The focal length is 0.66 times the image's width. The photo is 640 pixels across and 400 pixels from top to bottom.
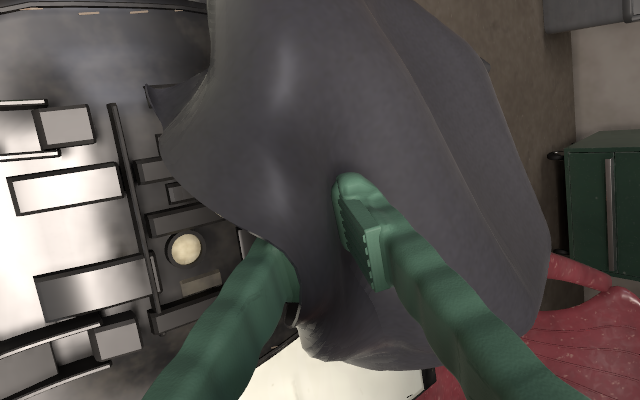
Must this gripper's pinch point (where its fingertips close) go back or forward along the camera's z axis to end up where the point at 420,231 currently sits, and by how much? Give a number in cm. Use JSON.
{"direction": "forward", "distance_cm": 2.5}

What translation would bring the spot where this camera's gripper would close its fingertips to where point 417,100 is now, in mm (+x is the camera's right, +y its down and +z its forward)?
(43, -54, 38)

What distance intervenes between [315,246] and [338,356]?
0.292 ft

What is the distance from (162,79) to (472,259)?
20.6cm

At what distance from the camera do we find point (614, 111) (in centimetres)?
239.3

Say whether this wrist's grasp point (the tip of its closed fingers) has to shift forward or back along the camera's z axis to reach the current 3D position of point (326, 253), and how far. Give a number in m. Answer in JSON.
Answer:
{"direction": "back", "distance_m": 0.027}

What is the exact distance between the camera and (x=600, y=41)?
2348mm

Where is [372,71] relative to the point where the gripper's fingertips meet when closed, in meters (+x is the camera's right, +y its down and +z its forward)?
(0.018, -0.062, 0.015)

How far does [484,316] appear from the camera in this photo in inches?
3.76

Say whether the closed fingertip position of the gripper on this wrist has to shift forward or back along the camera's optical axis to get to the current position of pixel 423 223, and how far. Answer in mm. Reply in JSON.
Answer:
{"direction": "forward", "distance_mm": 26}

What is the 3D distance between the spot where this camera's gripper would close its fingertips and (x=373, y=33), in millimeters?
89

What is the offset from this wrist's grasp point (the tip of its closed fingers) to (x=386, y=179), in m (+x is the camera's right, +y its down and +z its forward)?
(0.025, -0.014, 0.018)

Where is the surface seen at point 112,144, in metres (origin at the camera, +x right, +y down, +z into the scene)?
(-0.117, -0.031, 0.241)

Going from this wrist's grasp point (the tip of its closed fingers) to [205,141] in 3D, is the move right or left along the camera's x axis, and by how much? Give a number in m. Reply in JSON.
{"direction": "left", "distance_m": 0.046}

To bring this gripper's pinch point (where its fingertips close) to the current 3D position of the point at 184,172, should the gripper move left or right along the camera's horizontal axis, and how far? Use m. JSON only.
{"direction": "left", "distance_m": 0.054}

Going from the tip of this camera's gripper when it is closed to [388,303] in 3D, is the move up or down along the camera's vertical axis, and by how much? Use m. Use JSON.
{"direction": "down", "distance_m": 0.046}

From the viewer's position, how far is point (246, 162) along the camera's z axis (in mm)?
144

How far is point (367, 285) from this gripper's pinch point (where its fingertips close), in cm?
4.5

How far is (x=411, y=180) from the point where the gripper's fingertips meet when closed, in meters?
0.05

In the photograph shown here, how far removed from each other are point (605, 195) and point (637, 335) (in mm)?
1156
